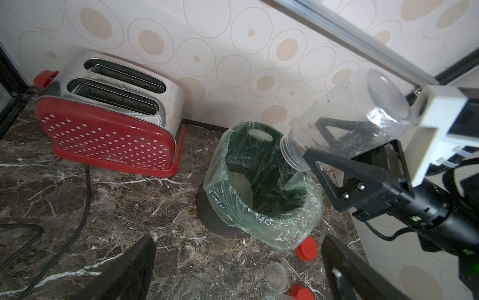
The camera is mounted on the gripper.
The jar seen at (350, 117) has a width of 0.07 m.
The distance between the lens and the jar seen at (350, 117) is 0.16 m.
